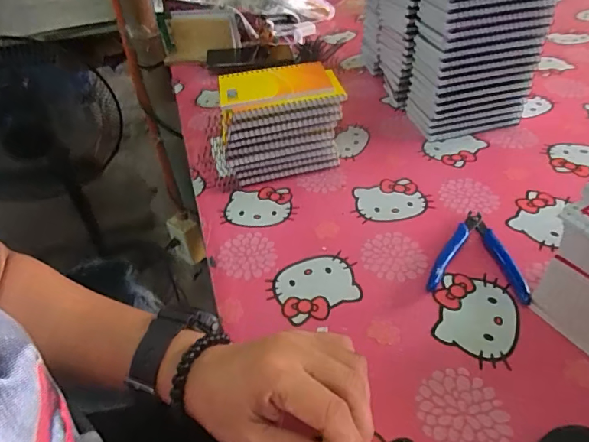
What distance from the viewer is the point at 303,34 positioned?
0.94 metres

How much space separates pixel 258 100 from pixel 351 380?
0.34 m

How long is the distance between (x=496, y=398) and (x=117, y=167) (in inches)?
74.75

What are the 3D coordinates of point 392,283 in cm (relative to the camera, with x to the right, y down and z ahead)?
(9.3, 5.9, 42.3)

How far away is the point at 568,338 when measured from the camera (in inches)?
14.16

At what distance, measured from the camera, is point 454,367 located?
35.2cm

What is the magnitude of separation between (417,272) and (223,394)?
0.25m

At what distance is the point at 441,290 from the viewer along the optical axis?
0.41m

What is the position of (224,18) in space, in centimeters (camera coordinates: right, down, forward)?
(-13.4, -38.9, 84.8)

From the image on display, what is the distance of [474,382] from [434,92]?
36.3 cm

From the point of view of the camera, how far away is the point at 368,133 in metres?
0.63

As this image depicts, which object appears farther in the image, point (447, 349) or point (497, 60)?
point (497, 60)

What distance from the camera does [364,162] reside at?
57.6 cm

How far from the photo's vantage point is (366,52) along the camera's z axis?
816 mm

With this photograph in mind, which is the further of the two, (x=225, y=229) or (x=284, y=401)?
(x=225, y=229)

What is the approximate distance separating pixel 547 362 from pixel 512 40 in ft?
1.24

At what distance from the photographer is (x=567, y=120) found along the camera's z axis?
0.61 metres

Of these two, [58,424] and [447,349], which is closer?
[58,424]

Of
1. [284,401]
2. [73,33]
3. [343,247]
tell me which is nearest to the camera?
[284,401]

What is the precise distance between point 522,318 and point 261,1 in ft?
2.92

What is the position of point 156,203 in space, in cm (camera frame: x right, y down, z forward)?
(-56.0, -7.3, 180.8)

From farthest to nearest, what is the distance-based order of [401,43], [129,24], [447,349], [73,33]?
[73,33], [129,24], [401,43], [447,349]

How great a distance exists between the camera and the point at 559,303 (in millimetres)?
357
